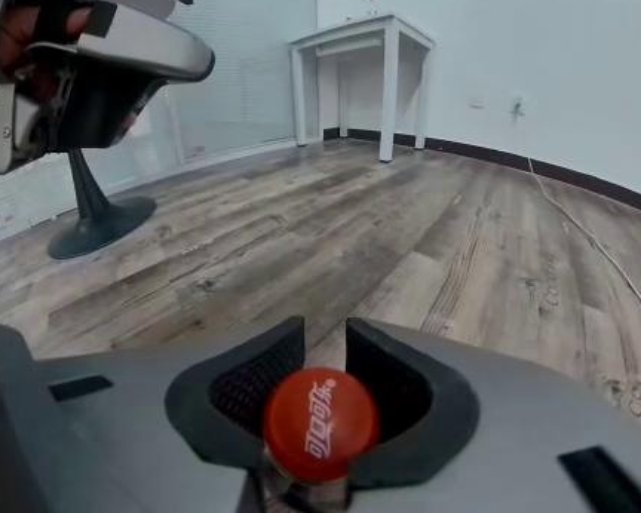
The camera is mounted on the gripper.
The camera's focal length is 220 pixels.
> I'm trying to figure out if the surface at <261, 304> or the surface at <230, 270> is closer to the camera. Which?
Going with the surface at <261, 304>.
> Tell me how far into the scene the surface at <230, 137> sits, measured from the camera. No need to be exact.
Close to 119 cm.
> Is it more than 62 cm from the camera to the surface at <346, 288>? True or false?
False
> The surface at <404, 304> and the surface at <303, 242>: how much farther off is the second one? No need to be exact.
Close to 16 cm.
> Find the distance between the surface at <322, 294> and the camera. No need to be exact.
Its depth is about 40 cm.
